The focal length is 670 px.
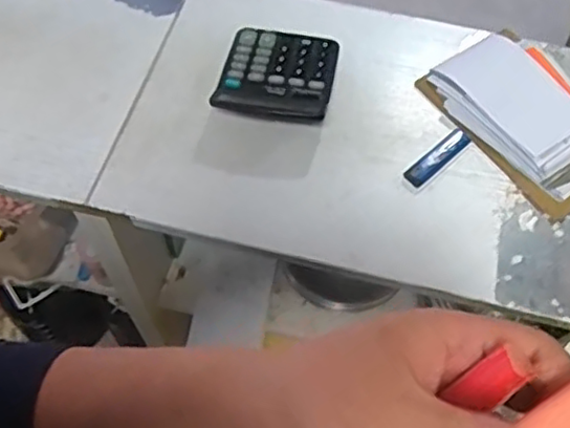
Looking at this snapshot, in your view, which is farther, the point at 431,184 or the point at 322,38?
the point at 322,38

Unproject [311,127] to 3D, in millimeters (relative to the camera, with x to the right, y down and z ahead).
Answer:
(28, -89, 693)

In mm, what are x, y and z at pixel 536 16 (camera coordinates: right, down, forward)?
(907, -711, 2375)

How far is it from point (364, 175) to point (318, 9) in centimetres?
22.2

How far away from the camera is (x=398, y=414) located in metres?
0.246

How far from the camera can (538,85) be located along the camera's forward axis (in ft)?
2.334

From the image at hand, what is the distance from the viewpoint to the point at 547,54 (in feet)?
2.454

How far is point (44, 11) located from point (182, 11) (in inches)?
6.37

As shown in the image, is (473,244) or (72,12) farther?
(72,12)

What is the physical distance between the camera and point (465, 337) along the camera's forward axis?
0.274 meters

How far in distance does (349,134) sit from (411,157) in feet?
0.224

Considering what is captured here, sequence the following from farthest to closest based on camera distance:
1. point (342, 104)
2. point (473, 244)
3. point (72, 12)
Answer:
point (72, 12) → point (342, 104) → point (473, 244)

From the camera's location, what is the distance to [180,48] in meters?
0.753

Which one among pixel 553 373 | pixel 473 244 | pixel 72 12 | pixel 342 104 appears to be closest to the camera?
pixel 553 373

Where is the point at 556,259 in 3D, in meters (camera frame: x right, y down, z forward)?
(0.260, 0.044, 0.634)

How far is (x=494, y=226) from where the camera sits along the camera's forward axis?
0.651 m

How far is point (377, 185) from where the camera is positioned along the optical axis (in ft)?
2.221

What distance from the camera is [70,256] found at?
924mm

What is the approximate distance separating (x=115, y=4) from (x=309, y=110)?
28.8 cm

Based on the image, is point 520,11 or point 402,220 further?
point 520,11

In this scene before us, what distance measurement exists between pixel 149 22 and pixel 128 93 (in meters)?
0.113

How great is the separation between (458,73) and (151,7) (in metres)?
0.366

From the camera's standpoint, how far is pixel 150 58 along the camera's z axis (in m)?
0.756
